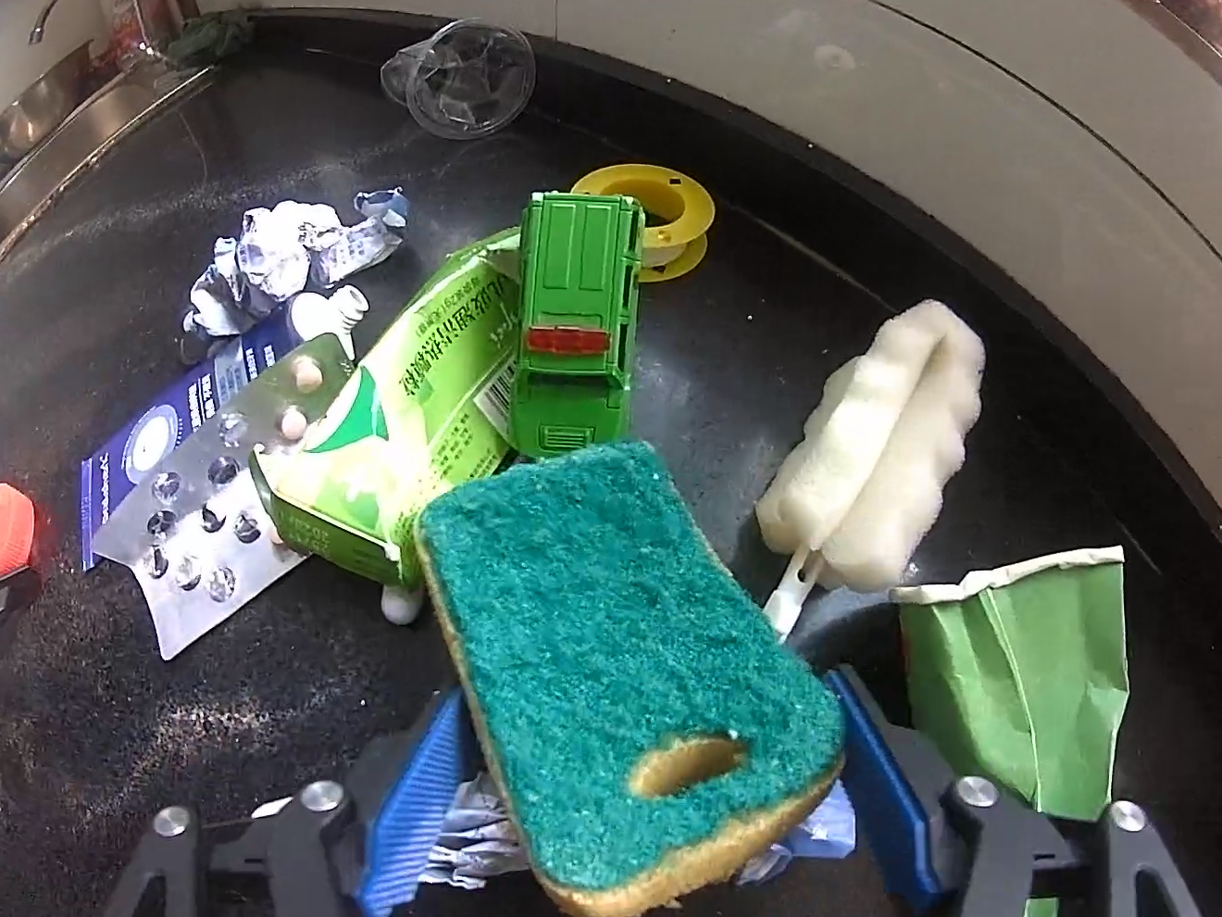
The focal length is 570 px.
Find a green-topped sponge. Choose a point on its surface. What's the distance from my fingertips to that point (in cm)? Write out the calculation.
Where the fingertips would meet: pixel (656, 692), depth ≈ 12.9 cm
Green-topped sponge: pixel (620, 634), depth ≈ 10.8 cm
Ahead = object depth − fingertip depth = 10.8 − 12.9 = -2.1 cm
Right of the fingertips ≈ -0.7 cm
Down from the fingertips ≈ -1.8 cm
Total distance = √(ahead² + right² + down²) = √((-2.1)² + (-0.7)² + (-1.8)²) = 2.9 cm
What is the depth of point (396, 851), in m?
0.069
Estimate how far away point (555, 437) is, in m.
0.154
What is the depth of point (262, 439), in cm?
15.5
